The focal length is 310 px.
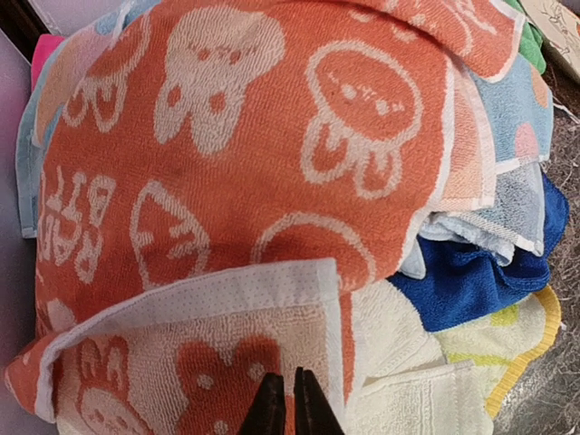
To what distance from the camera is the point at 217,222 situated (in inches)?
4.44

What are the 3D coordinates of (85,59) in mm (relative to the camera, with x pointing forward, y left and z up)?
(132, 109, 88)

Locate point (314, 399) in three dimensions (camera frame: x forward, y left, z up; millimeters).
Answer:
(71, -8, -47)

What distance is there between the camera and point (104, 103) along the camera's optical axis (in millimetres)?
114

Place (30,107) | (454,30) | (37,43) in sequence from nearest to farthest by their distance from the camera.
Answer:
(454,30)
(30,107)
(37,43)

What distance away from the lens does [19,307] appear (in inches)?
7.26

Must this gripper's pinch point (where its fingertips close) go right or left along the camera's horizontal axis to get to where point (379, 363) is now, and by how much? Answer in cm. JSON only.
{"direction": "right", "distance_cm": 4.4}

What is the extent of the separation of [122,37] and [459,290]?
20.0cm

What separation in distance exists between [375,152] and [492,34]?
0.108 m

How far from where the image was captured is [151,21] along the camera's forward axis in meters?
0.100

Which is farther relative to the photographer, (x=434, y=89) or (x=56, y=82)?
(x=56, y=82)

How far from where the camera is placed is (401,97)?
11.0cm

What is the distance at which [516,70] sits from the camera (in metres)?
0.163

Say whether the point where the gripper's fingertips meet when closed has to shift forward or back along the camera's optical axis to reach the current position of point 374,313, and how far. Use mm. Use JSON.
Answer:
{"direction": "forward", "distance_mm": 37}

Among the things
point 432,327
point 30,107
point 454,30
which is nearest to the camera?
point 454,30

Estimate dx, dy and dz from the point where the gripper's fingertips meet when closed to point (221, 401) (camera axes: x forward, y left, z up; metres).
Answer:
(0.004, 0.024, -0.011)

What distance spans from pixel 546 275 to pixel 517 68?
5.81 inches

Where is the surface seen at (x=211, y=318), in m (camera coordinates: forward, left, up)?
(0.100, 0.024, -0.034)

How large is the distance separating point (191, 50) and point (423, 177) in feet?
0.334

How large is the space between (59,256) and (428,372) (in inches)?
7.63

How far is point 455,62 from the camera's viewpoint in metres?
0.128

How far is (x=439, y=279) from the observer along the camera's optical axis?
15.3cm

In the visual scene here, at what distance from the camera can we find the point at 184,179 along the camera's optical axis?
0.349 ft

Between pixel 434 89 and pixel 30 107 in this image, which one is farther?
pixel 30 107

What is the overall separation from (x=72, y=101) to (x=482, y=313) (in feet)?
0.766

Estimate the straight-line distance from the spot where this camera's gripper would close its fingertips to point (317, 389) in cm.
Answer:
1.9

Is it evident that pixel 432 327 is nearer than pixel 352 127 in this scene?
No
